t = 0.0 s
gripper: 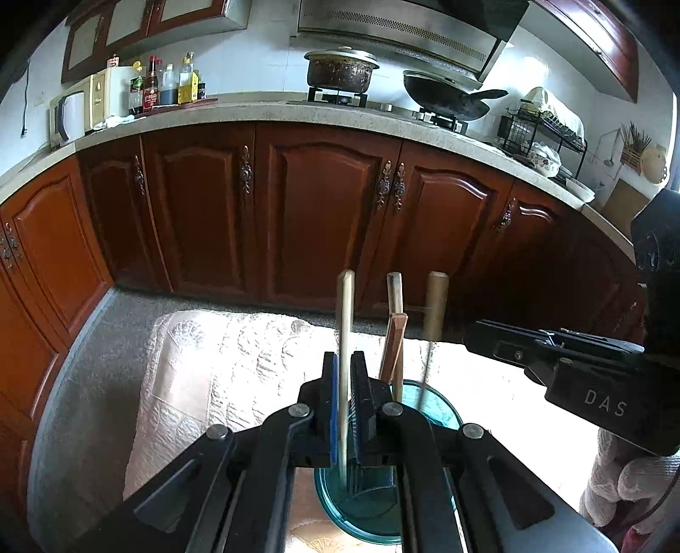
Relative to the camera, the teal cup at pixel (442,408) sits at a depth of 174 mm.
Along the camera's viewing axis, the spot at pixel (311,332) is 308 mm out.
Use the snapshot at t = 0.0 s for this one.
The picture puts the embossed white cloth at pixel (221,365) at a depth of 268 mm.
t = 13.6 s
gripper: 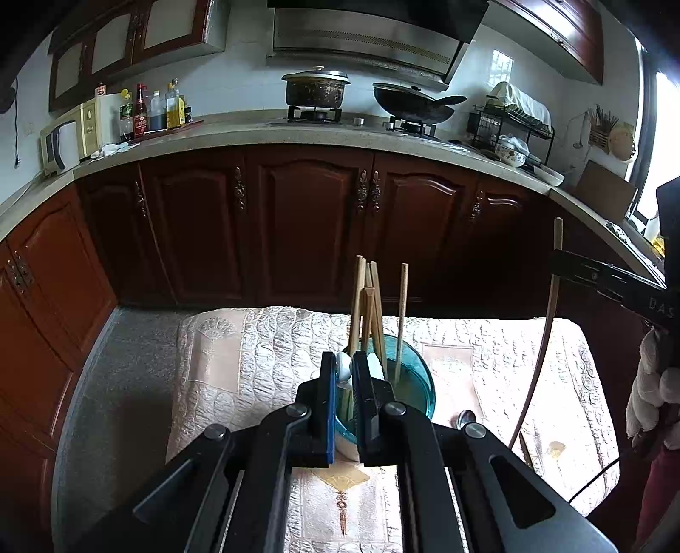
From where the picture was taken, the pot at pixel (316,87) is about 676 mm away.
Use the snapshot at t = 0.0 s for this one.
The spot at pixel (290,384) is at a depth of 275 mm.
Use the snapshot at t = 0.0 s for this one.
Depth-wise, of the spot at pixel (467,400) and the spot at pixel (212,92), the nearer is the spot at pixel (467,400).
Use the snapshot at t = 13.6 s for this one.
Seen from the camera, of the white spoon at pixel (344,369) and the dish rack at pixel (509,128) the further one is the dish rack.
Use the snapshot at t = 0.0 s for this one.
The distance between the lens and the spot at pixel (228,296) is 979 mm.
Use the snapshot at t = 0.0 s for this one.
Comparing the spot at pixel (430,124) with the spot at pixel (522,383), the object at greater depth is the spot at pixel (430,124).
